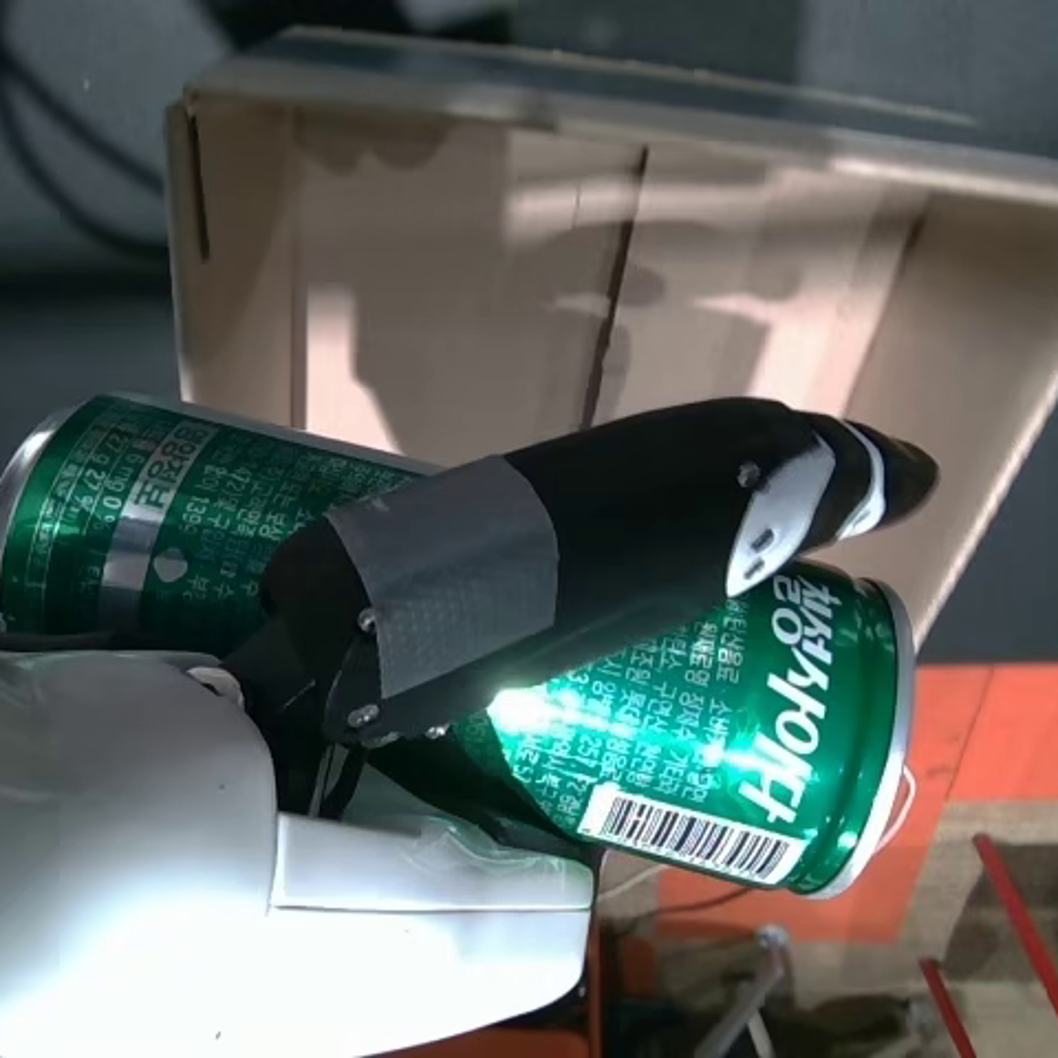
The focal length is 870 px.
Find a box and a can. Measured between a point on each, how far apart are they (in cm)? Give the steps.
Box: pixel (455, 252), depth ≈ 29.5 cm
Can: pixel (735, 748), depth ≈ 11.5 cm
Offset across the image ≈ 13.2 cm
Depth offset = 29.5 − 11.5 = 18.0 cm
Total distance = √(offset across the image² + depth offset²) = √(13.2² + 18.0²) = 22.3 cm
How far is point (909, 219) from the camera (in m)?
0.281
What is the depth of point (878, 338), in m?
0.305
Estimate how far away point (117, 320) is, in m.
0.318
